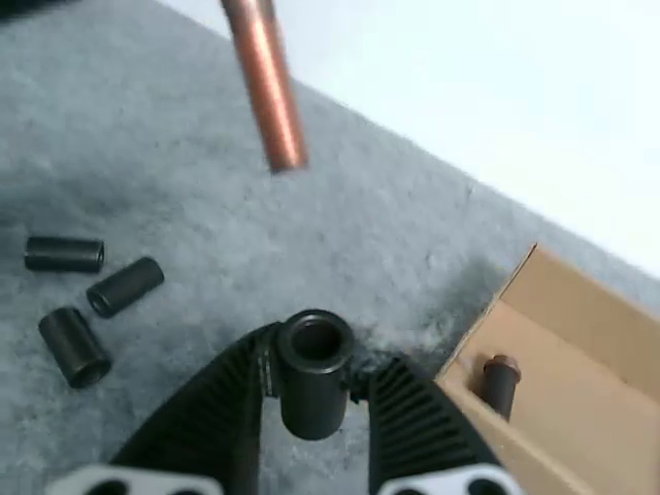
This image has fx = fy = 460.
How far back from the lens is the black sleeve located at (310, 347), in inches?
4.8 in
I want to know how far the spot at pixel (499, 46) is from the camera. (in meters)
0.411 m
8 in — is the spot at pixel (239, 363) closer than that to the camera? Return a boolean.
true
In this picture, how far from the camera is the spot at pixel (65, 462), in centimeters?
18.0 cm
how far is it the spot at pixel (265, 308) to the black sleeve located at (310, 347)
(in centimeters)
14.9 cm
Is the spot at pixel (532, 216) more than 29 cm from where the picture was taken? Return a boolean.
true
